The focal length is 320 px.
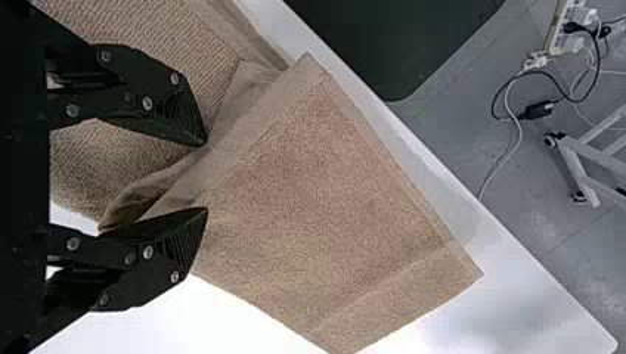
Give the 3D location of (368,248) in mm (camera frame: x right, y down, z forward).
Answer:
(43, 62, 274)

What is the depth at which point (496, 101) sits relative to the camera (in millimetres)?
1183

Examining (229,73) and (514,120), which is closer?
(229,73)

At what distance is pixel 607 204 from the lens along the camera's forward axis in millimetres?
1583

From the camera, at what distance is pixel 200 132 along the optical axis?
7.51 inches

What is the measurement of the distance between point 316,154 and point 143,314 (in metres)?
0.22

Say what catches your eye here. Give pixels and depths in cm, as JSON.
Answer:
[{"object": "brown towel", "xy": [318, 183], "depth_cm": 23.0}]

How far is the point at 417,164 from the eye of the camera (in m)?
0.26

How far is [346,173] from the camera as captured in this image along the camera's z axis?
23.1 centimetres

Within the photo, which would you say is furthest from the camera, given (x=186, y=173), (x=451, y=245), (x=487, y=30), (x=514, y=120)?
(x=514, y=120)

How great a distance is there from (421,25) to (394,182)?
1.768ft

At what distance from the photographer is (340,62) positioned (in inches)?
8.20

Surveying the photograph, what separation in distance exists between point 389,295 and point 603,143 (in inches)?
61.43

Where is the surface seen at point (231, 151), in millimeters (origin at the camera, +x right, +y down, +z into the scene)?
(-54, -15, 198)

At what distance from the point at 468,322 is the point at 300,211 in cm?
30.0

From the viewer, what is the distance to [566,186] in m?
1.47

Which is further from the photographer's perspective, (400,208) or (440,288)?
(440,288)

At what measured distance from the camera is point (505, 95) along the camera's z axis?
1.18 meters
